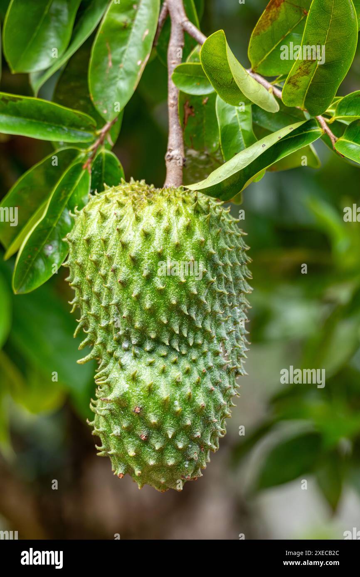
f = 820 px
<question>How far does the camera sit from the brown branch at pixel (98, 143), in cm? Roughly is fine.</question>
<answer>62 cm</answer>
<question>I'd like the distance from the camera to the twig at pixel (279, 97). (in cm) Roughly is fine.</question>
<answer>53 cm</answer>
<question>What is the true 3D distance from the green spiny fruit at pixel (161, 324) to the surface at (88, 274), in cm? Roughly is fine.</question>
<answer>6 cm</answer>
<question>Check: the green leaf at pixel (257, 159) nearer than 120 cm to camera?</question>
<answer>yes</answer>
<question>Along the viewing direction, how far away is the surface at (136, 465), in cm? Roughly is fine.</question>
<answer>52 cm</answer>
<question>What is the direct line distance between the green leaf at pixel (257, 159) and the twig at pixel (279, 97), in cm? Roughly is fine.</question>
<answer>6 cm</answer>
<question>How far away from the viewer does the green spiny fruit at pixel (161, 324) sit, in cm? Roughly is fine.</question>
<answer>53 cm</answer>
